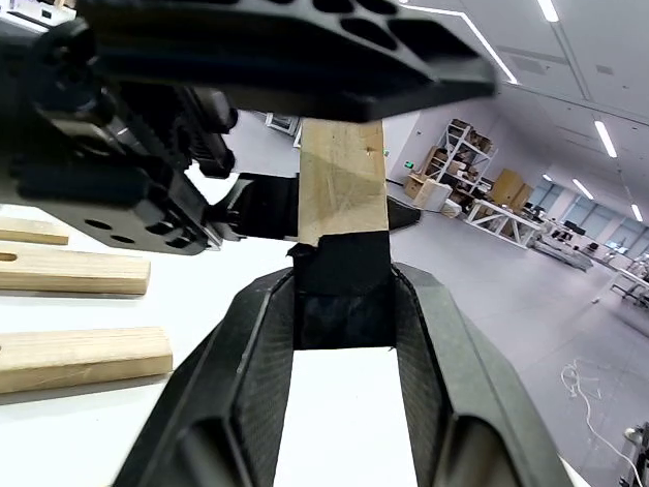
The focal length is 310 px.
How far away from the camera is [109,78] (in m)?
0.077

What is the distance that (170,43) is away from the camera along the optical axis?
0.072 metres

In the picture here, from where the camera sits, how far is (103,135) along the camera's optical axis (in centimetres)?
8.8

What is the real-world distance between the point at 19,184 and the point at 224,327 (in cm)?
7.8

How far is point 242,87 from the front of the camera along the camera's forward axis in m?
0.073

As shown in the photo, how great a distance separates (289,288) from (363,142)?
6.1 centimetres

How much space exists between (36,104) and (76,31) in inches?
0.90

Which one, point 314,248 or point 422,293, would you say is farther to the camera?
point 314,248

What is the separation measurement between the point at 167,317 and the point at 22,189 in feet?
0.831

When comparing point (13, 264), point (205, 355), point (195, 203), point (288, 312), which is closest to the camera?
point (205, 355)

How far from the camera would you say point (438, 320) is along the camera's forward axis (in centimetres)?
6.6

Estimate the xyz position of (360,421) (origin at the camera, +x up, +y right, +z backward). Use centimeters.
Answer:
(-17.1, 3.4, -29.4)

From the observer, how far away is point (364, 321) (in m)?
0.095

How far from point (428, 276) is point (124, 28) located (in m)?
0.092

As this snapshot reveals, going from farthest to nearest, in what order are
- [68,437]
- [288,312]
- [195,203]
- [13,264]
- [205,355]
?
[13,264]
[68,437]
[195,203]
[288,312]
[205,355]

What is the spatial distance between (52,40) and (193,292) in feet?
1.028

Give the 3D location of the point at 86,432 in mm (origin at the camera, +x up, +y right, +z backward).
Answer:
(-123, -155, -202)

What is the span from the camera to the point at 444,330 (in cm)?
6.3

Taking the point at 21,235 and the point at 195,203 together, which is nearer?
the point at 195,203

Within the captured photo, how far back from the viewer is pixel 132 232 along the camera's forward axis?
0.359 ft

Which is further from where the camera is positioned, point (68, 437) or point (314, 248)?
point (68, 437)

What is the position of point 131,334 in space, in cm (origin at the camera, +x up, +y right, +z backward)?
(-7.3, -15.5, -25.5)

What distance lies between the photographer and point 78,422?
0.675 ft
